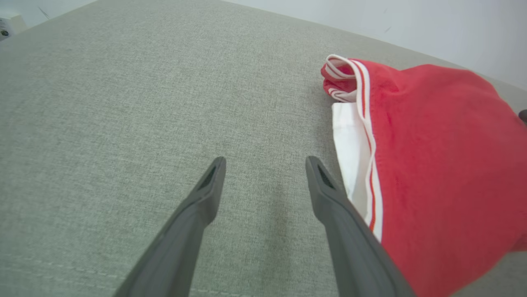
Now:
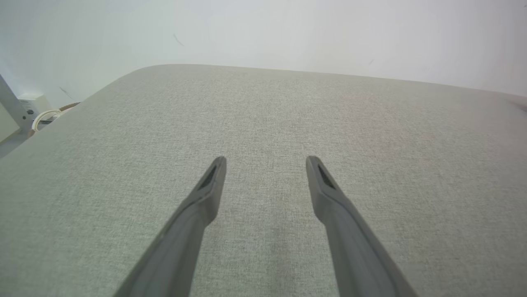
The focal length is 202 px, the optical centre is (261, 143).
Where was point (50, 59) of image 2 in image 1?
out of view
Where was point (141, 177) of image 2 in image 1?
[119, 94]
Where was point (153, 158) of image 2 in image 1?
[137, 77]
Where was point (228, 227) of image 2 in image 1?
hidden
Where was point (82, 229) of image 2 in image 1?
[44, 141]
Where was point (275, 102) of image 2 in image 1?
[284, 43]
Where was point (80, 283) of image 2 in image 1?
[37, 200]
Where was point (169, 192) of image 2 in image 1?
[152, 114]
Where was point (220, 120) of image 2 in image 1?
[219, 50]
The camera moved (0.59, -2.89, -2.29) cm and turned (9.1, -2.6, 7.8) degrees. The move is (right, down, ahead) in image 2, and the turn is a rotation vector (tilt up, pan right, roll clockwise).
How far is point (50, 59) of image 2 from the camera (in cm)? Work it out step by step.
Same point in image 1: out of view, so can't triangulate
Depth ≈ 60.5 cm
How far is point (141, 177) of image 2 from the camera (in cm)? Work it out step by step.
Same point in image 1: (119, 94)
Lens distortion: small
Corrected for the turn = (119, 94) rotated by (-9.1, 2.6, -7.8) degrees = (132, 146)
Shift in y = 146 - 177 = -31 px
Pixels from centre = 146 - 143 = 3 px
Depth = (focal length * move down - pixels from centre * move ahead) / shift = (202 * (-2.89) - 3 * (-2.29)) / (-31) = (-583.78 - (-6.87)) / (-31) = -576.91 / (-31) = 18.6 cm
